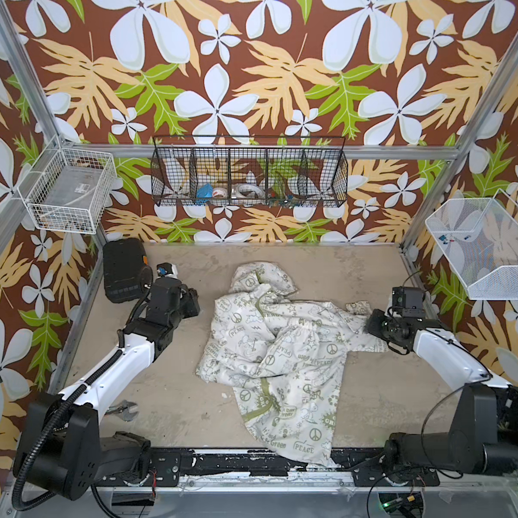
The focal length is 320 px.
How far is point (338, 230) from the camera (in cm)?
122.5
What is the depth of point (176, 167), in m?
0.976
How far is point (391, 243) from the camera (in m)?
1.270
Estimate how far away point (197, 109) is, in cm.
87.3
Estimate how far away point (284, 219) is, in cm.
118.0
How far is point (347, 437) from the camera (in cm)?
80.4
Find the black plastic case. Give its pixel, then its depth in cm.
(126, 273), 106.5 cm
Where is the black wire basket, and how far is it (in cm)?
(231, 169), 99.1 cm
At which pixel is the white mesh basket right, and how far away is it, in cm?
(494, 251), 83.3 cm
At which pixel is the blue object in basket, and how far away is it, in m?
(205, 191), 0.945 m
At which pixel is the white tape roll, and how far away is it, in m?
(259, 191), 0.992 m
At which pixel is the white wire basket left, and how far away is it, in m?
(67, 187), 0.877 m
